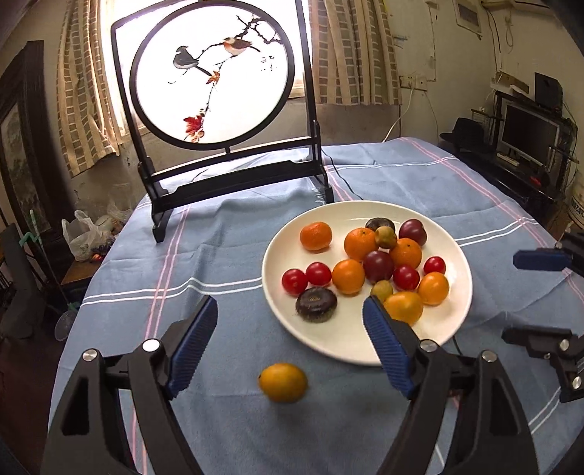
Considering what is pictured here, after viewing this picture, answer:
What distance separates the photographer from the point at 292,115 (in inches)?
39.89

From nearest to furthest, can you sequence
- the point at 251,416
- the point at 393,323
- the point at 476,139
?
the point at 393,323 < the point at 251,416 < the point at 476,139

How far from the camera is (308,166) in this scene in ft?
1.505

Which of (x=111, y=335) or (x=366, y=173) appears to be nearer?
(x=111, y=335)

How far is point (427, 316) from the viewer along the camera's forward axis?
8.41 inches

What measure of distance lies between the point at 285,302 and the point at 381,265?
4.43 inches

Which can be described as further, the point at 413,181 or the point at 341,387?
the point at 413,181

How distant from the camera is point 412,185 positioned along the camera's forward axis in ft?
1.473

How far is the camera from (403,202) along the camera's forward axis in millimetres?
406

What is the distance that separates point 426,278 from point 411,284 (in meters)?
0.019

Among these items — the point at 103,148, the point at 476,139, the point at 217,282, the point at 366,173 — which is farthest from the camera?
the point at 476,139

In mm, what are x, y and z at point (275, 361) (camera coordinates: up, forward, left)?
(-122, 206, 16)

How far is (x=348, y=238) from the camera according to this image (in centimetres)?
28.3

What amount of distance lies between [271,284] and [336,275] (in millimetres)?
71

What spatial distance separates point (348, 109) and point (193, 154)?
2.652ft

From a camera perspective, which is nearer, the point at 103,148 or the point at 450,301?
the point at 450,301

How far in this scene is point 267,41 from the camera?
0.303 m

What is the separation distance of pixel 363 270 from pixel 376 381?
0.395 ft

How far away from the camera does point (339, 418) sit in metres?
0.153

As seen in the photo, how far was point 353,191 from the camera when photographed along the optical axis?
45.3 cm

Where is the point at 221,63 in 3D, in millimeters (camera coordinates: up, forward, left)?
(301, 306, 121)

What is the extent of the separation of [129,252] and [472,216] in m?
0.656

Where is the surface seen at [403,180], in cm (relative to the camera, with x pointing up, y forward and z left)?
(12.8, 46.9, -25.1)
